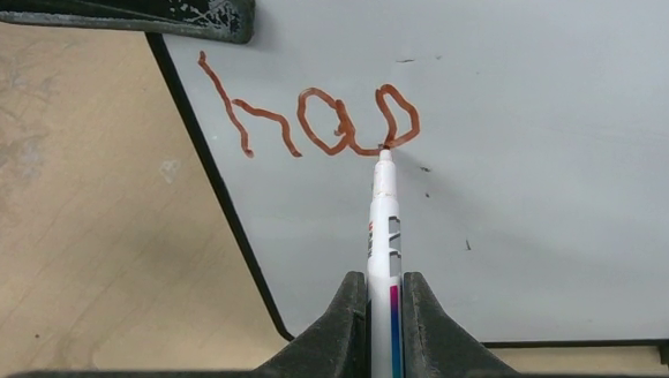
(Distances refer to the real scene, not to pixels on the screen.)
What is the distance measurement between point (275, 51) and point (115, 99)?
24.8 cm

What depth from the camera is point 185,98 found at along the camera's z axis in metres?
0.205

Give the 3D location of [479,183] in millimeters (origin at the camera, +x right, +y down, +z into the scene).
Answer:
(61, -2, 207)

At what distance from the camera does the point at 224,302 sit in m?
0.336

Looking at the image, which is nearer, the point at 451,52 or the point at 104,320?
the point at 451,52

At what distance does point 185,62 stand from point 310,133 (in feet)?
0.171

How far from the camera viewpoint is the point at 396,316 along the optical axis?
0.106 m

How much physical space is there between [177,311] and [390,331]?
274 mm

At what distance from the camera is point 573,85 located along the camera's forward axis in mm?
173

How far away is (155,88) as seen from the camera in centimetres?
38.6

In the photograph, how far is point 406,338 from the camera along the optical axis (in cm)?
9.3

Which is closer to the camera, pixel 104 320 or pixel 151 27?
pixel 151 27

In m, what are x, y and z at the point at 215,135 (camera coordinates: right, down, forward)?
(-0.048, -0.021, 0.213)

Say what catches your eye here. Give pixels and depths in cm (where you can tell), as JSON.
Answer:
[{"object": "marker", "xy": [384, 211]}, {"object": "lettering", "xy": [308, 121], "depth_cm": 20.2}]

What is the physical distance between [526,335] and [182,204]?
0.792 feet

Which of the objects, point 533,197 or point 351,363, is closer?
point 351,363

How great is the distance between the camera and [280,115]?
0.202 meters

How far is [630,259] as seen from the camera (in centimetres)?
21.7
